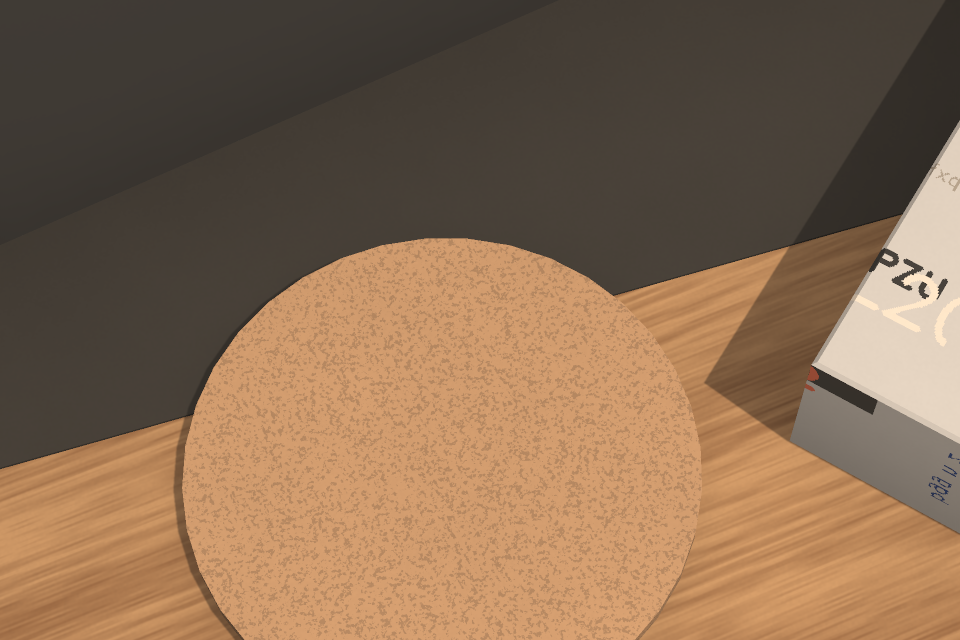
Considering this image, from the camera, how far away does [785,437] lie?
1.451 feet

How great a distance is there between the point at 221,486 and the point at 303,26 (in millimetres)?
96

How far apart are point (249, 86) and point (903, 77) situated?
5.61 inches

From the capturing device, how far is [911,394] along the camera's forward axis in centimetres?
40.4

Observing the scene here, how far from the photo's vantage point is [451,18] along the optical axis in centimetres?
47.4

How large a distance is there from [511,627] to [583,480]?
0.110 ft

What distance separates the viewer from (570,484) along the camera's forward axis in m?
0.434

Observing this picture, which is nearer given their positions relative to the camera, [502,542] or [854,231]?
[502,542]

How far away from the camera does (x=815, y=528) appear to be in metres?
0.434

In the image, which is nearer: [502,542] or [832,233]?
[502,542]

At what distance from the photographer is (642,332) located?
44.8cm

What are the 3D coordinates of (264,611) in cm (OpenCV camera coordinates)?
(-4.2, 5.7, 42.3)

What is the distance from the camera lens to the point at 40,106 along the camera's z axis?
16.90 inches

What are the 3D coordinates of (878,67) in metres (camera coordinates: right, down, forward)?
(0.088, -0.055, 0.479)

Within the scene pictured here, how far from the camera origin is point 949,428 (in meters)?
0.401

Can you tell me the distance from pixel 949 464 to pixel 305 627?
12.7 centimetres

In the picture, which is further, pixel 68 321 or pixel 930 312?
pixel 68 321

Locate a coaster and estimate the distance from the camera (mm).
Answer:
[442, 456], 437 mm
